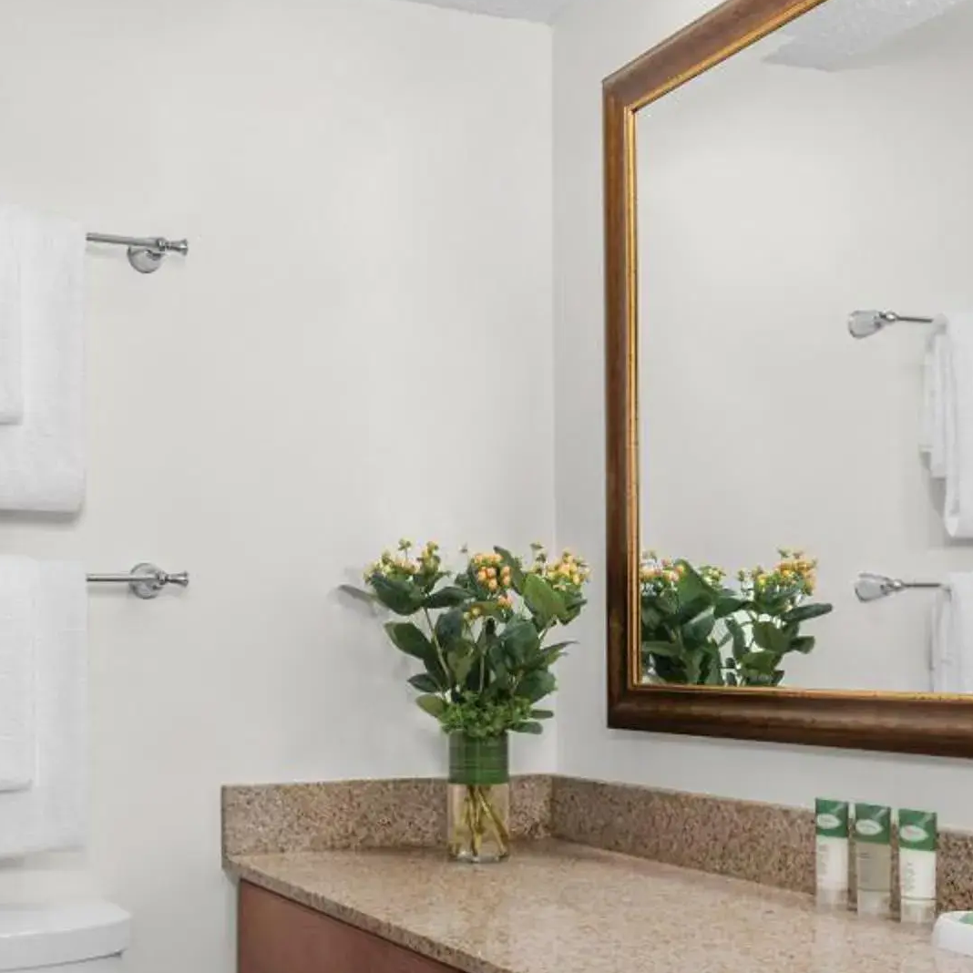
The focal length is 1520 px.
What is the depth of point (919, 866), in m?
1.636
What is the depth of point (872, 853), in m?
1.699
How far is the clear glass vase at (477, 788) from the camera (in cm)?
215.0
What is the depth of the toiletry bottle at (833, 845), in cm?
174.8
